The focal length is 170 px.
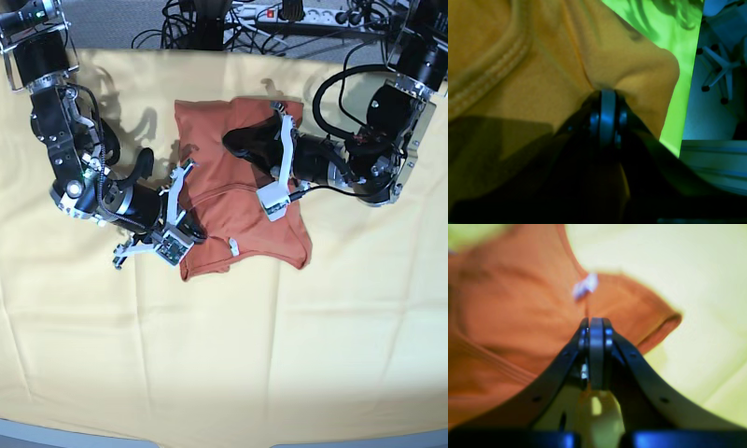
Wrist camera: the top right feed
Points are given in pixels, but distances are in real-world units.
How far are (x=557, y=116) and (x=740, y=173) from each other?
0.725 ft

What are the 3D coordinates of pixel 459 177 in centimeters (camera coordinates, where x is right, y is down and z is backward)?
(-6.8, 3.2, -8.5)

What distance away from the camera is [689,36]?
19.5cm

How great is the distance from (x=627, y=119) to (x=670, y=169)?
0.126 feet

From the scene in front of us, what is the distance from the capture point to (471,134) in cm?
8.9

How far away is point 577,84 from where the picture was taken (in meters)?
0.120

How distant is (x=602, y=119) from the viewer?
0.100 meters

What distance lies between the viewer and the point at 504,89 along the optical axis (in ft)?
0.324

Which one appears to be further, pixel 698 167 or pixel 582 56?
pixel 698 167

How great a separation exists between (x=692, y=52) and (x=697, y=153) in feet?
0.461

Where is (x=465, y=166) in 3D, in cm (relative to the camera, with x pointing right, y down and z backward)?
(-6.6, 2.7, -8.6)

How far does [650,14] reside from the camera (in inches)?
6.70

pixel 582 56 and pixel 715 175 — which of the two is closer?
pixel 582 56

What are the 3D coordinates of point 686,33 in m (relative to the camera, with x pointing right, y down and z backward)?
(0.105, -0.093, -0.194)

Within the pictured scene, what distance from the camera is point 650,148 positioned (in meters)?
0.071

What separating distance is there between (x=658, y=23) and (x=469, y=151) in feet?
0.632

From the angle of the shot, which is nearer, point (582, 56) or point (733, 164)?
point (582, 56)

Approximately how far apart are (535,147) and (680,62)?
6.53 inches

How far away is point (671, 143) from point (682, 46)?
111mm

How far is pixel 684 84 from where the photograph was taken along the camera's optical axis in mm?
175

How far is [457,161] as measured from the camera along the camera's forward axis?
0.281ft
